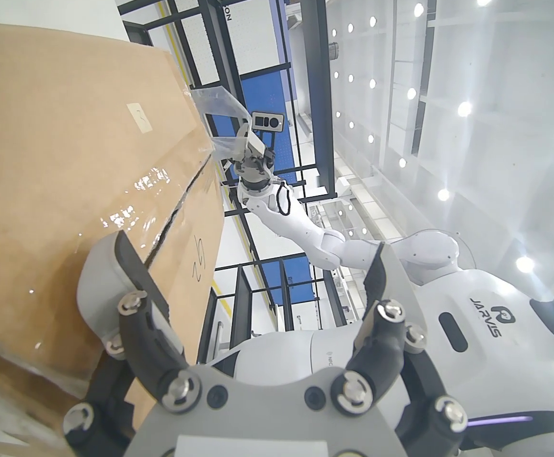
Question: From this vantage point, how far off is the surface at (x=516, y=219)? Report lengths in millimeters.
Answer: 3283 mm

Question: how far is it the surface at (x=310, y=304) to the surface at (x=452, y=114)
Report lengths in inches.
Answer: 162.4 in

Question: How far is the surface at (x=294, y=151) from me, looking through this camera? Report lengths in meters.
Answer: 3.245 m

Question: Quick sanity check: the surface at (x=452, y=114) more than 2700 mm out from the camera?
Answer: yes

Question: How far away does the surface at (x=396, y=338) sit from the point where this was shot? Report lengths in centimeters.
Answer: 7.4 cm

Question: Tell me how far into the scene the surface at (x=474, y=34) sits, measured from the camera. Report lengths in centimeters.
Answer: 330.9 cm

